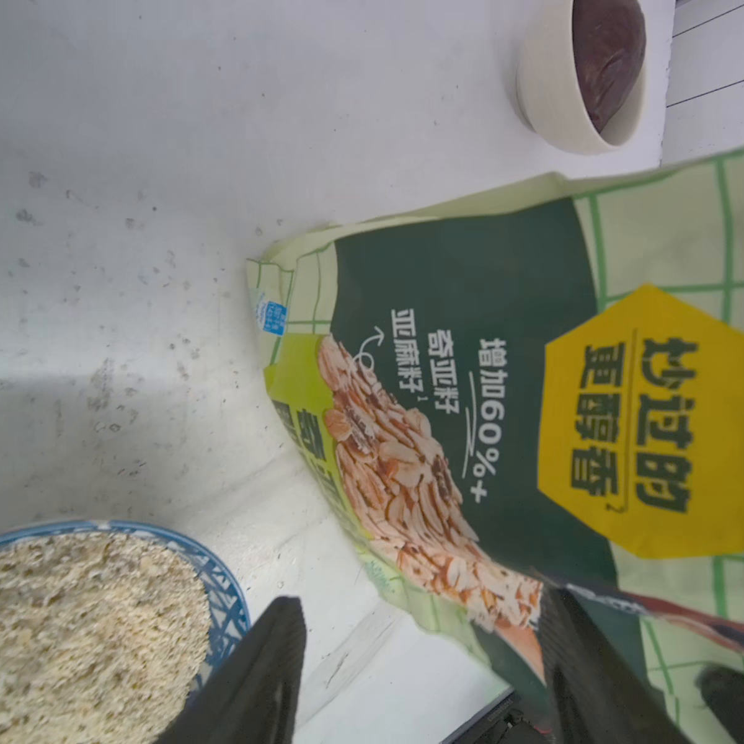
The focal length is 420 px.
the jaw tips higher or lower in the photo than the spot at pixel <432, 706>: Higher.
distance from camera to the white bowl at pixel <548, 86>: 272 mm.
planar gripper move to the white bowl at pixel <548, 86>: Right 93 mm and up 121 mm.
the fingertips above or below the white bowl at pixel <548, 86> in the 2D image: Below.
